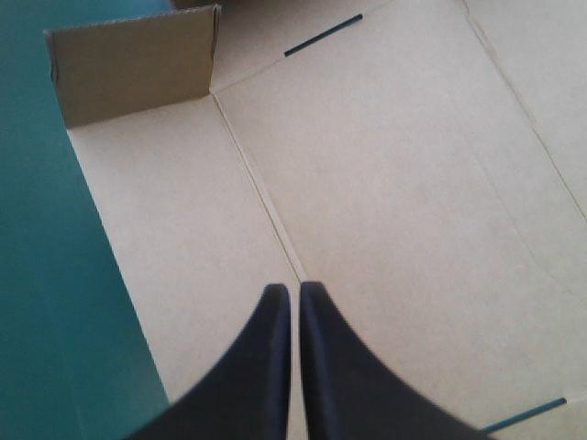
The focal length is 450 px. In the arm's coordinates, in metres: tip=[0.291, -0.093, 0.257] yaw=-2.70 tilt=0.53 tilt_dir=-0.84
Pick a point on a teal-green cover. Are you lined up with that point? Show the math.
Teal-green cover: at (80, 379)
Going straight down, the gripper lands at: (339, 282)
Offset right in the image ≈ -0.185 m
Offset up in the image ≈ -0.063 m
Image right, in the arm's axes = (cos(yaw), sin(yaw)) = (cos(-2.70), sin(-2.70)) = (-0.904, -0.427)
Image up, in the arm's axes = (-sin(yaw), cos(yaw)) = (0.427, -0.904)
Move = offset right × image right + offset up × image up = -0.185 × (-0.904, -0.427) + (-0.063) × (0.427, -0.904) = (0.140, 0.136) m
New position = tip + move = (0.291, -0.093) + (0.140, 0.136) = (0.431, 0.043) m
Length of the move = √(0.140² + 0.136²) = 0.195 m
Lined up (within 0.02 m)? 0.195 ≥ 0.02, so no
